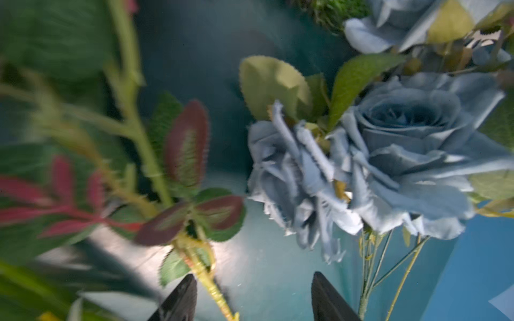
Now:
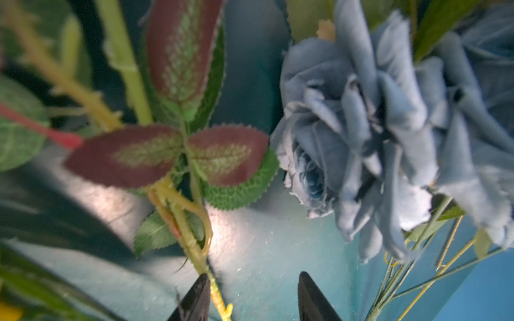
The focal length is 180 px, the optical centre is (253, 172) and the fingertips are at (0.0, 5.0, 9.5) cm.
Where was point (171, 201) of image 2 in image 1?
[186, 244]
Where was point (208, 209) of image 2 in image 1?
[209, 242]
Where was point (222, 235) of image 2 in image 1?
[222, 260]
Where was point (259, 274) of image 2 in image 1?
[256, 285]
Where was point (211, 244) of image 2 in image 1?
[215, 267]
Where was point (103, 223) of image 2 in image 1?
[133, 268]
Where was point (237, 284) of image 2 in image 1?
[240, 296]
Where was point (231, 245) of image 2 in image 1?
[230, 266]
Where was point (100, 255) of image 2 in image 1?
[134, 292]
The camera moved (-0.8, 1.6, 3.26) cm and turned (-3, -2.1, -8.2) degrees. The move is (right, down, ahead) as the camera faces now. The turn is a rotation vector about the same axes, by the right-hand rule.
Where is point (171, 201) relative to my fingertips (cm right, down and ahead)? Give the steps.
Match in image 1: (186, 244)
Lens distortion: small, but non-square pixels can throw off triangulation
Depth by eye ~ 7.9 cm
Right of the camera = (x - centre x) * depth / focal length = (171 - 253) * 7.9 / 180 = -3.6 cm
Down from the camera = (y - centre y) * depth / focal length = (201 - 172) * 7.9 / 180 = 1.3 cm
From the fingertips = (right, down, depth) - fingertips = (-3.6, 1.3, 7.9) - (0.0, 5.0, 9.5) = (-3.6, -3.7, -1.6) cm
Between the fingers? no
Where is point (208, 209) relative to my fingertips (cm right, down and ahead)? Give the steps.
Match in image 1: (209, 242)
Lens distortion: small, but non-square pixels can throw off triangulation
Depth by eye ~ 9.4 cm
Right of the camera = (x - centre x) * depth / focal length = (208 - 253) * 9.4 / 180 = -2.4 cm
Down from the camera = (y - centre y) * depth / focal length = (209 - 172) * 9.4 / 180 = 1.9 cm
From the fingertips = (right, down, depth) - fingertips = (-2.4, 1.9, 9.4) - (0.0, 5.0, 9.5) = (-2.4, -3.1, -0.1) cm
Between the fingers? no
